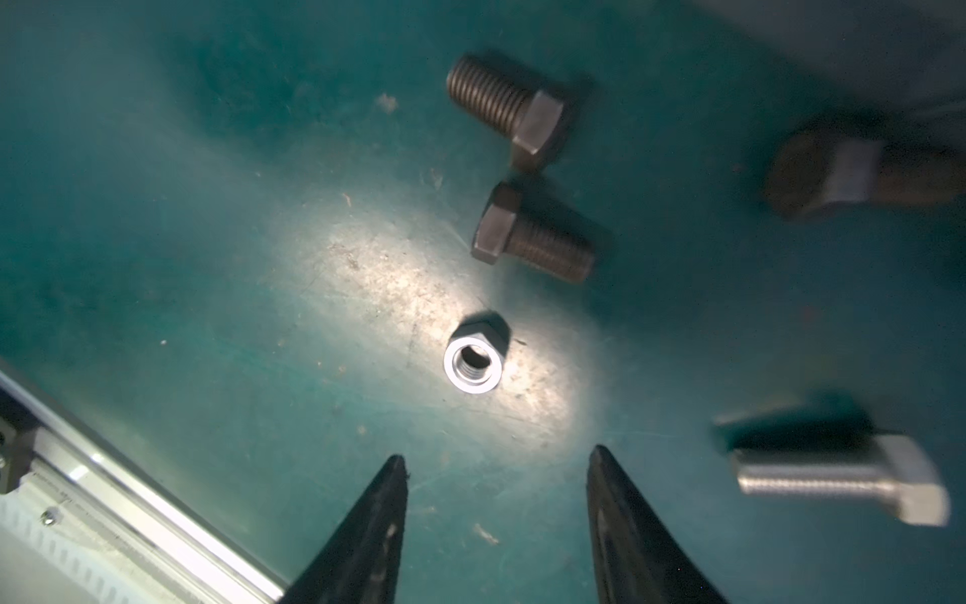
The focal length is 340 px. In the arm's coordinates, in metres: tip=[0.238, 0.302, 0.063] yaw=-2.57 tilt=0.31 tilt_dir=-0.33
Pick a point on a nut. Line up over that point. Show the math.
Nut: at (473, 364)
Spot straight below the gripper: (516, 394)
Offset right in the picture ≈ -0.018 m
Offset up in the picture ≈ 0.013 m
Picture right, in the arm's axes = (cos(yaw), sin(yaw)) = (cos(-2.57), sin(-2.57)) = (-0.841, -0.541)
Picture up, in the arm's axes = (-sin(yaw), cos(yaw)) = (0.541, -0.841)
Move = offset right * picture right + offset up * picture up = -0.018 * (-0.841, -0.541) + 0.013 * (0.541, -0.841) = (0.022, -0.001) m
New position = tip + move = (0.238, 0.302) + (0.022, -0.001) = (0.260, 0.301) m
Length of the move = sqrt(0.022^2 + (-0.001)^2) = 0.022 m
Lined up before moving (within 0.02 m)? 0.022 >= 0.02, so no
